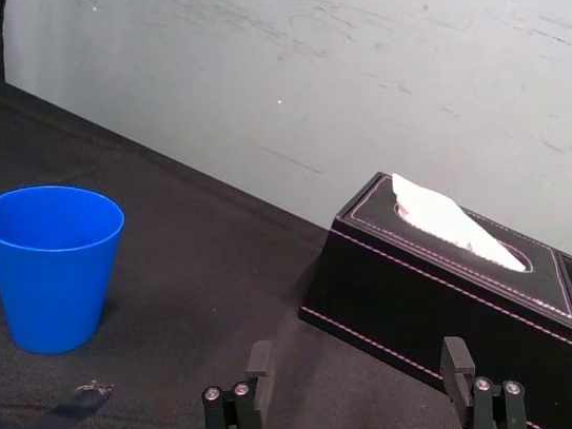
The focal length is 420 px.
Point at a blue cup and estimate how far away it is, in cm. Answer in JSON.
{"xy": [55, 234], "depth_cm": 24.8}
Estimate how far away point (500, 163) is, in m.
0.610
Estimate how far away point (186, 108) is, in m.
0.758
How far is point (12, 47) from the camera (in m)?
0.846
